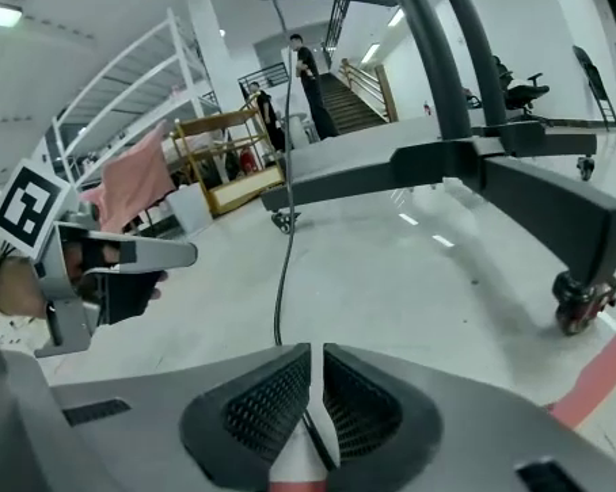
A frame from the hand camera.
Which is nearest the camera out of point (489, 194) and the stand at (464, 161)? Point (489, 194).
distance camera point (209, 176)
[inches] 65.5 inches.
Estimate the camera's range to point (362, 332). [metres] 0.193 metres.
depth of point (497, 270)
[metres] 0.187 metres.
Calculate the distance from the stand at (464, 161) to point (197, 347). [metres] 0.445 metres.
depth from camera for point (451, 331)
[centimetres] 15.5 centimetres.
